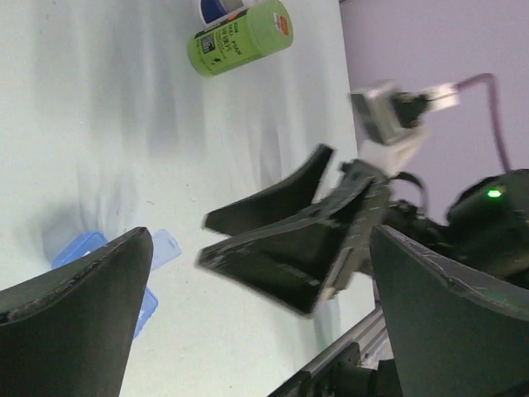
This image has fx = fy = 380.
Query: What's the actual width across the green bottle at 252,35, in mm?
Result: ~47 mm.
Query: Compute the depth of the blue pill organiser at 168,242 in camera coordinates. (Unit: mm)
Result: ~356 mm.
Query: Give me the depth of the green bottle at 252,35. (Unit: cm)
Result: ~36.3 cm.
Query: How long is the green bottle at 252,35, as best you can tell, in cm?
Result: ~11.4 cm.
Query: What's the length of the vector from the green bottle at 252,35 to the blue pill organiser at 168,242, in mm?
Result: ~216 mm.
